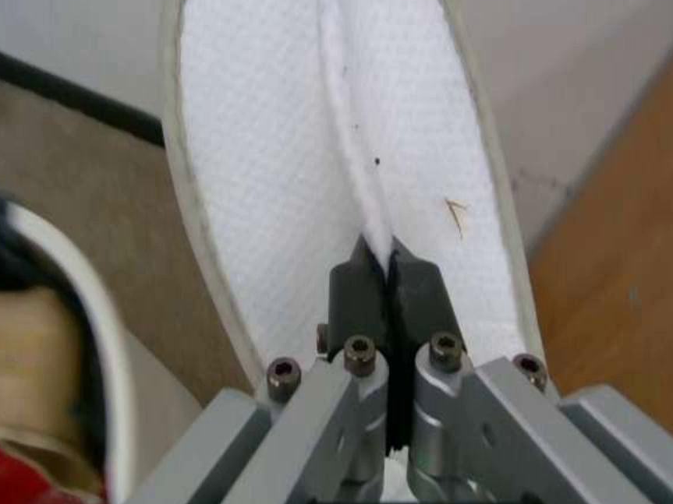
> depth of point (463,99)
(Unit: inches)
About 5.6 inches
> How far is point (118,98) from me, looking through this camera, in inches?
About 26.8 inches
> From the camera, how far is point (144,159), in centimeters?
About 71.2 centimeters
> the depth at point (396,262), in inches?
About 4.7 inches
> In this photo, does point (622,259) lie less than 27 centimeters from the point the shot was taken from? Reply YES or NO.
NO
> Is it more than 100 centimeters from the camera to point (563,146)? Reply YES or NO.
NO
